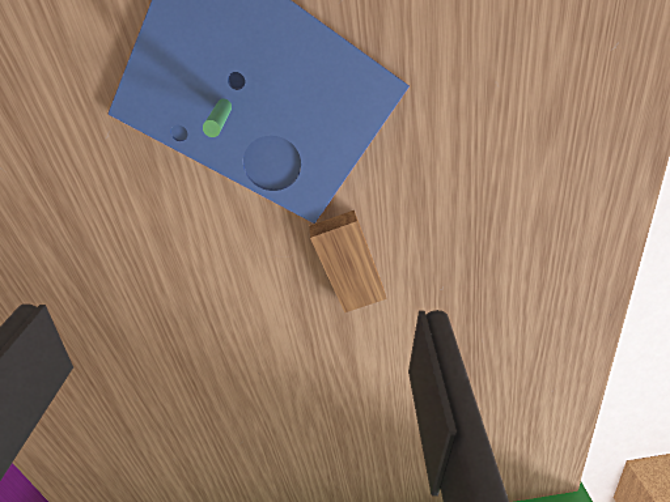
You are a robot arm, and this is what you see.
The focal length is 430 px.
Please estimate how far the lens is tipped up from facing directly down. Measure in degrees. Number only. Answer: 32
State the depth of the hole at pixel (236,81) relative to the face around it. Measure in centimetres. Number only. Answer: 0.7
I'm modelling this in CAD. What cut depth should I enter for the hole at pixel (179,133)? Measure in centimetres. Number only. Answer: 0.3
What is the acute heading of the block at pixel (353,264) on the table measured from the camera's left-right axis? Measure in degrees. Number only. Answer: 70
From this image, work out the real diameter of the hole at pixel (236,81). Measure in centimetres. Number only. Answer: 1.1
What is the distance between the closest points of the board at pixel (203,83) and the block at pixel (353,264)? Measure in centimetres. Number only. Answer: 0.4
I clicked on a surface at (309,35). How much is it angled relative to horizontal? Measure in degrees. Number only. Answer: 0
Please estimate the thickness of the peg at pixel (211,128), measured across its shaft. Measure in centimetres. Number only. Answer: 1.0
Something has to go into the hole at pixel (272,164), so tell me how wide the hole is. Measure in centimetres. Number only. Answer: 4.2
